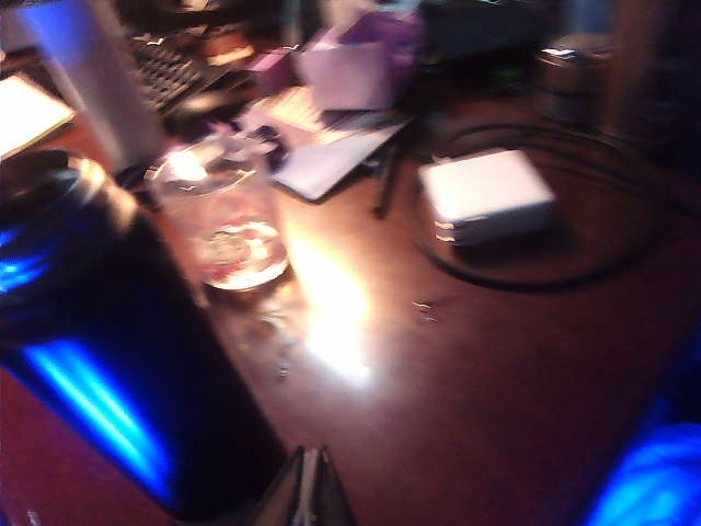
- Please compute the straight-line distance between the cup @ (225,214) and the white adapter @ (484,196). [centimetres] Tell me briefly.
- Best guess: 19 cm.
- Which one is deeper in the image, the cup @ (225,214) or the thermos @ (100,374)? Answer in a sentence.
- The cup is deeper.
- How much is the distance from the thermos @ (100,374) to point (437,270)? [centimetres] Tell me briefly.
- 25 cm or so.
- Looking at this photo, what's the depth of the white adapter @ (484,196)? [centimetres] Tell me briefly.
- Somewhere near 37 cm.
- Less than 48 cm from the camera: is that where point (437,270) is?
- yep
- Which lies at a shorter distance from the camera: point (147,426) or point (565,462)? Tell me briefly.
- point (147,426)
